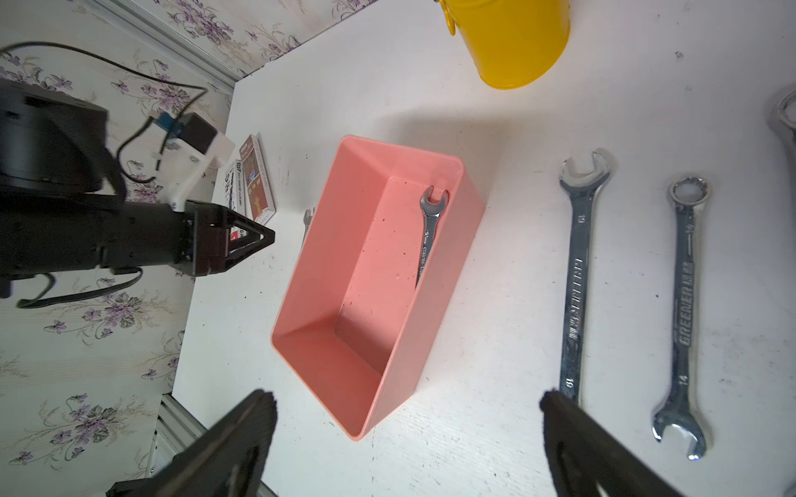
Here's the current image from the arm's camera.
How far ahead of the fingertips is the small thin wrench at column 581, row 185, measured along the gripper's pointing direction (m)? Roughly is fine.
0.18m
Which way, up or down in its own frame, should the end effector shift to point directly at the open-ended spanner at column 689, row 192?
up
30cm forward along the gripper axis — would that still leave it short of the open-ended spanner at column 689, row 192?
no
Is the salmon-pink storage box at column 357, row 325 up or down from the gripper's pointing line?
down
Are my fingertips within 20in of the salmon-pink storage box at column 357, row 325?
yes
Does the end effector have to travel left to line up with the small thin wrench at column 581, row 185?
no
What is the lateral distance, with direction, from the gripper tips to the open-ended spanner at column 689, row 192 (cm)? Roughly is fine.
21cm right
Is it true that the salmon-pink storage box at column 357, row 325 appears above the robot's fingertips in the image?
yes
